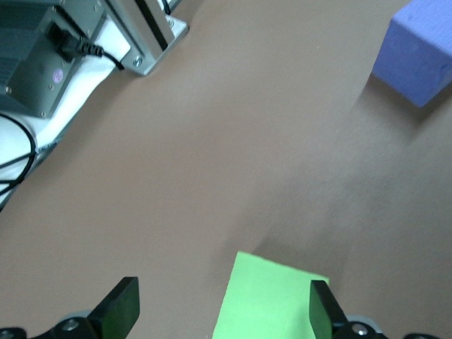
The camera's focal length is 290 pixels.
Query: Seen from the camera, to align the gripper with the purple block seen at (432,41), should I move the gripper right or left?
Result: Right.
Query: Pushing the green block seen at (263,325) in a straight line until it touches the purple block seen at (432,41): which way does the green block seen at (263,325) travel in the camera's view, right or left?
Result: Right.
